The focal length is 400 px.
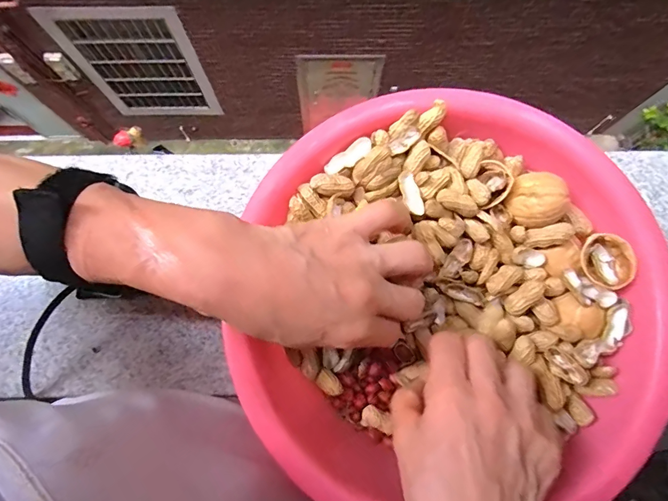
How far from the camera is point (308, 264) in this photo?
20.4 cm

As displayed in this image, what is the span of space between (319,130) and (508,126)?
12.9 cm

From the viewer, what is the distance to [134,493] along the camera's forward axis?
6.28 inches

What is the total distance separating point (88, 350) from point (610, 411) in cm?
36.3

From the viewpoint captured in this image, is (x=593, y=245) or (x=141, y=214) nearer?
(x=141, y=214)

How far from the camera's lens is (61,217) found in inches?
7.79

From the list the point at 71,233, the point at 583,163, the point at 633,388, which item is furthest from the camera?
the point at 583,163

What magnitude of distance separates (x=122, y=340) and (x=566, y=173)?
348mm

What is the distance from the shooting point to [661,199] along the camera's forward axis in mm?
338

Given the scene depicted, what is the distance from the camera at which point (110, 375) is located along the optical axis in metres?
0.304

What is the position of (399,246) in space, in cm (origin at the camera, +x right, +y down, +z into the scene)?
(3.6, -0.2, 22.3)

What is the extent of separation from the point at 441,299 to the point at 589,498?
0.452 ft

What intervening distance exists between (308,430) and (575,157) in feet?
0.811

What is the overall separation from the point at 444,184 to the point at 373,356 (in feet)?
0.433

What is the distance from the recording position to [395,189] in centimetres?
26.6

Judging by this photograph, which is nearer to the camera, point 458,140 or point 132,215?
point 132,215

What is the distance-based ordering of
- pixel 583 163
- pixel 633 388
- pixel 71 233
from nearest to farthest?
pixel 71 233
pixel 633 388
pixel 583 163

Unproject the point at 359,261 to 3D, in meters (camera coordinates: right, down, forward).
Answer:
(0.013, 0.006, 0.213)

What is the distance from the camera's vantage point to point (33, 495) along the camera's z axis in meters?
0.134

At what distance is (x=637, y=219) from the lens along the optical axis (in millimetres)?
257

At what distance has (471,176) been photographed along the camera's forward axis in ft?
0.883

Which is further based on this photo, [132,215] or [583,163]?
[583,163]

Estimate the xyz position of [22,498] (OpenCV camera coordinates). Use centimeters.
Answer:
(-10.5, 8.3, 13.2)
